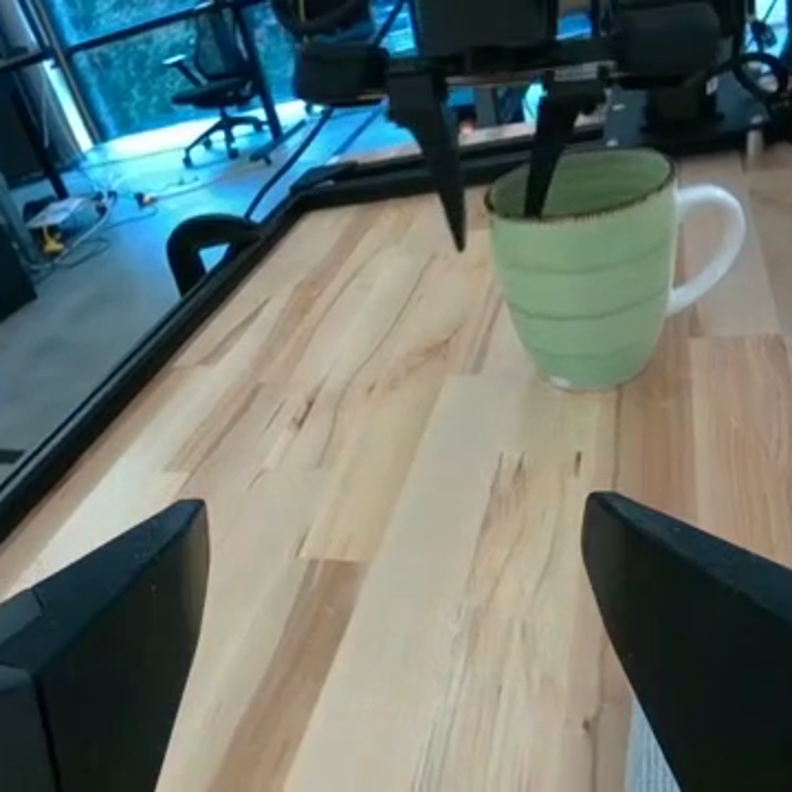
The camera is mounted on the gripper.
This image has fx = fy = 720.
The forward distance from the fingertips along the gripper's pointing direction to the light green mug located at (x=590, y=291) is 22.7 cm.
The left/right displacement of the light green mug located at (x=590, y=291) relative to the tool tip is 11.0 cm to the right.
